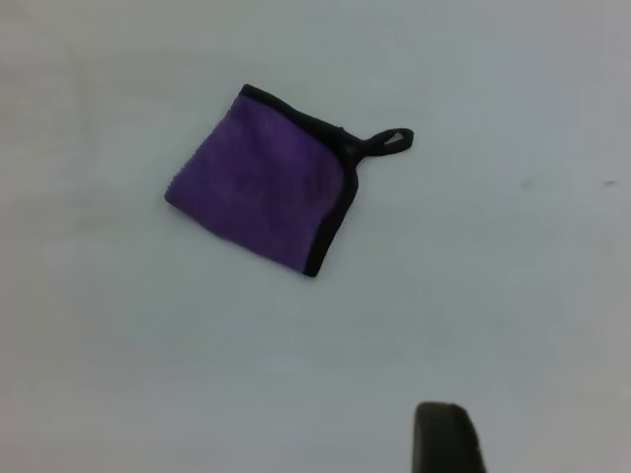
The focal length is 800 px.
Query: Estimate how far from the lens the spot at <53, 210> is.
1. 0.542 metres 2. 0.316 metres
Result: 1
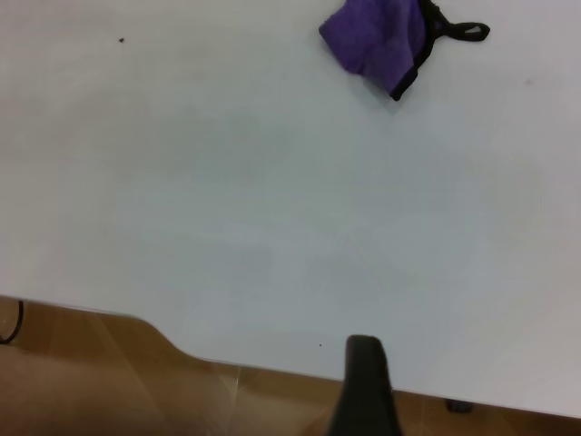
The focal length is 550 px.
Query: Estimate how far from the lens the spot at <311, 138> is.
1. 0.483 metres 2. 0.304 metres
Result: 1
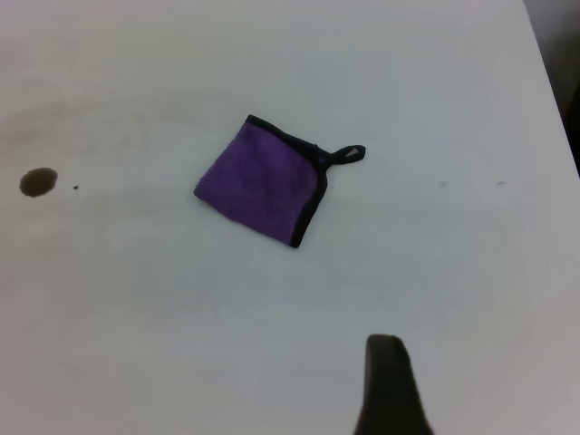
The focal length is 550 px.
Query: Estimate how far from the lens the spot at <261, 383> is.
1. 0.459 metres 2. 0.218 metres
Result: 1
